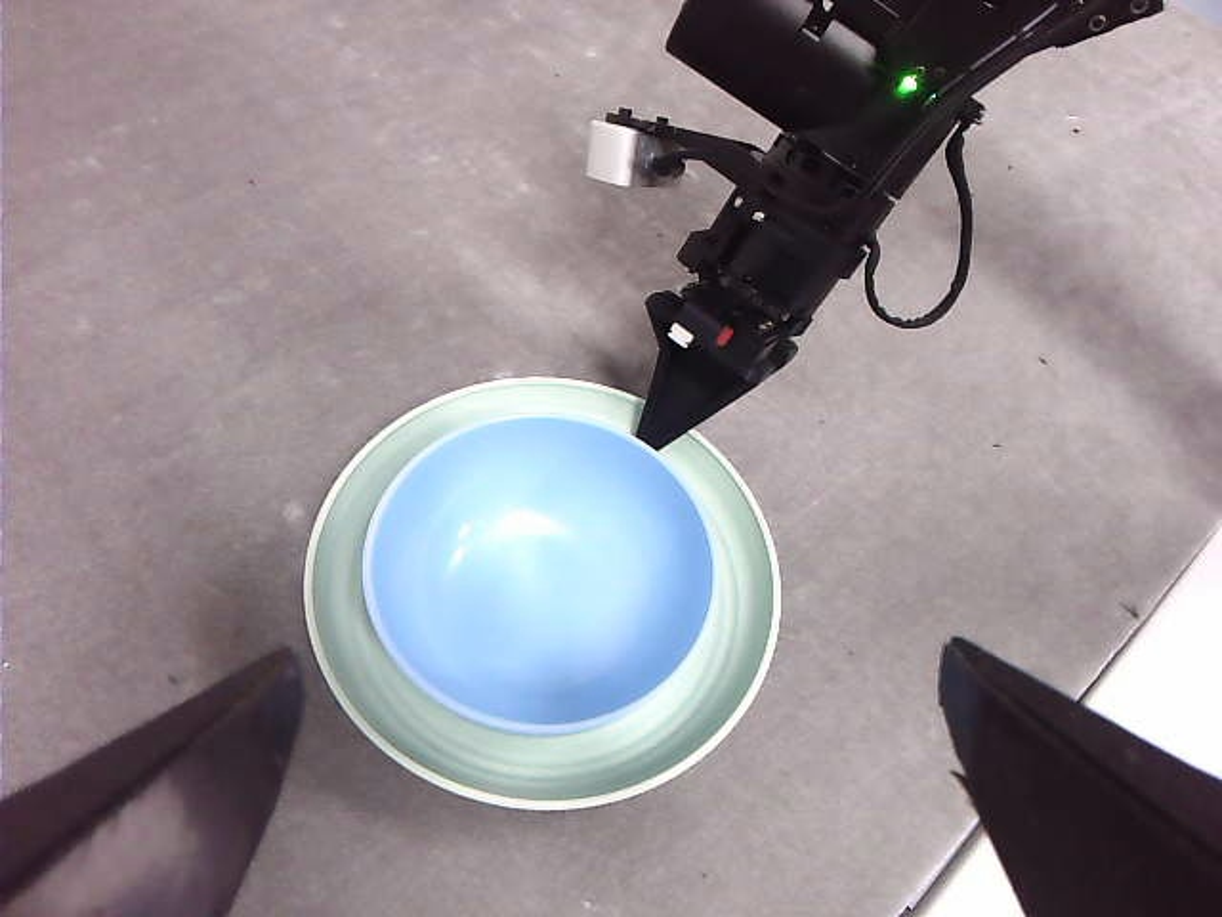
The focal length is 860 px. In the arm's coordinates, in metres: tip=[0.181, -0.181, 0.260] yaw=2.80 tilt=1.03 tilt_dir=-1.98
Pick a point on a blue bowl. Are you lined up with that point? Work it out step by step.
Blue bowl: at (537, 572)
Spot straight below the gripper: below the image
Offset right in the image ≈ -0.014 m
Offset up in the image ≈ 0.148 m
Image right, in the arm's axes = (cos(yaw), sin(yaw)) = (cos(2.80), sin(2.80)) = (-0.942, 0.335)
Image up, in the arm's axes = (-sin(yaw), cos(yaw)) = (-0.335, -0.942)
Move = offset right * image right + offset up * image up = -0.014 * (-0.942, 0.335) + 0.148 * (-0.335, -0.942) = (-0.036, -0.144) m
Goal = tip + move = (0.181, -0.181) + (-0.036, -0.144) = (0.145, -0.325) m
Length of the move = sqrt((-0.036)^2 + (-0.144)^2) = 0.148 m
Lined up (within 0.02 m)? 0.148 >= 0.02, so no
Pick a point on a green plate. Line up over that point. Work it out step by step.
Green plate: at (642, 749)
Spot straight below the gripper: below the image
Offset right in the image ≈ 0.030 m
Offset up in the image ≈ 0.067 m
Image right, in the arm's axes = (cos(yaw), sin(yaw)) = (cos(2.80), sin(2.80)) = (-0.942, 0.335)
Image up, in the arm's axes = (-sin(yaw), cos(yaw)) = (-0.335, -0.942)
Move = offset right * image right + offset up * image up = 0.030 * (-0.942, 0.335) + 0.067 * (-0.335, -0.942) = (-0.051, -0.053) m
Goal = tip + move = (0.181, -0.181) + (-0.051, -0.053) = (0.130, -0.234) m
Length of the move = sqrt((-0.051)^2 + (-0.053)^2) = 0.074 m
Lined up already (within 0.02 m)? 0.074 >= 0.02, so no
